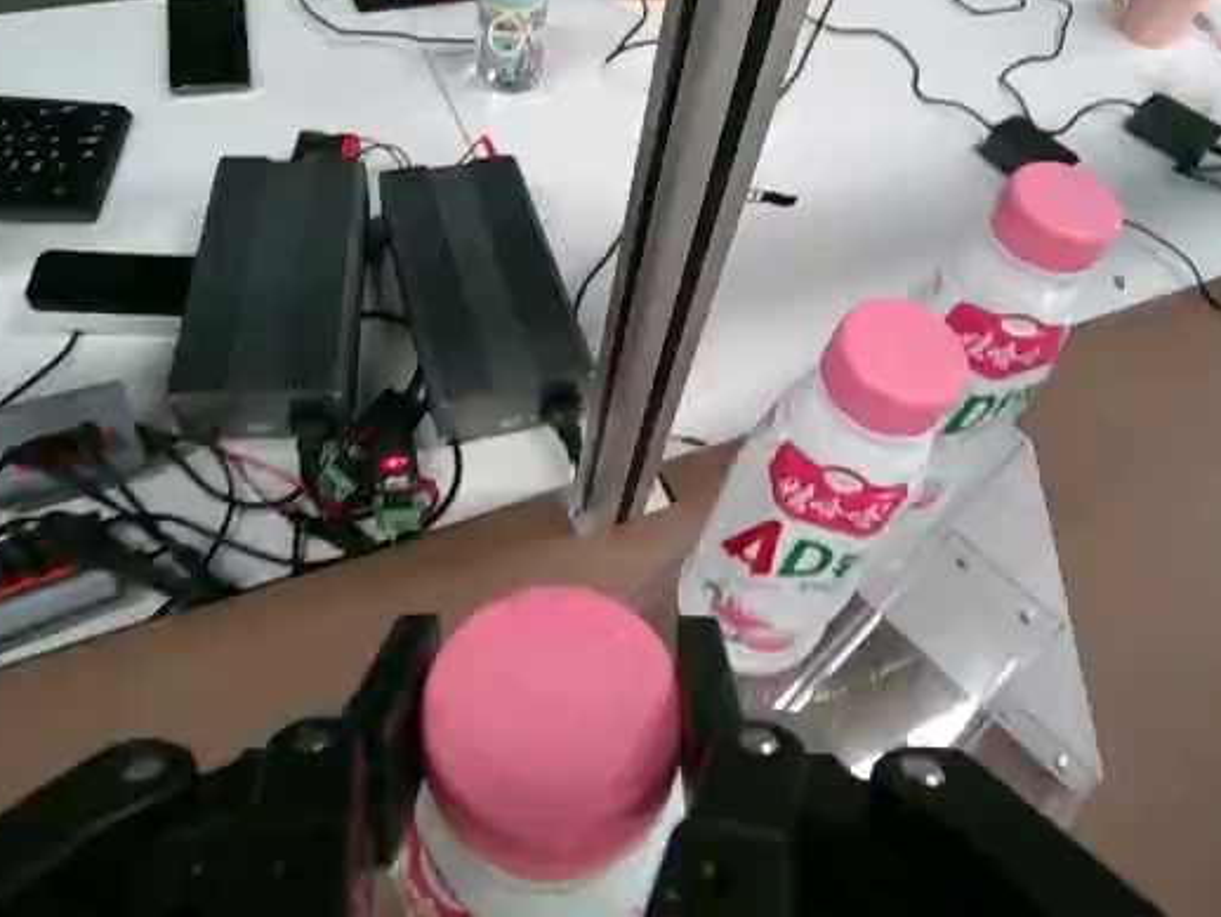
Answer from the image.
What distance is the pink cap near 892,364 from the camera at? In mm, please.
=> The pink cap near 892,364 sits about 264 millimeters away.
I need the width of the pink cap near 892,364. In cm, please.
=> roughly 3.9 centimeters
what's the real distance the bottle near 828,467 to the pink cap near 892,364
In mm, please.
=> Roughly 41 millimeters.
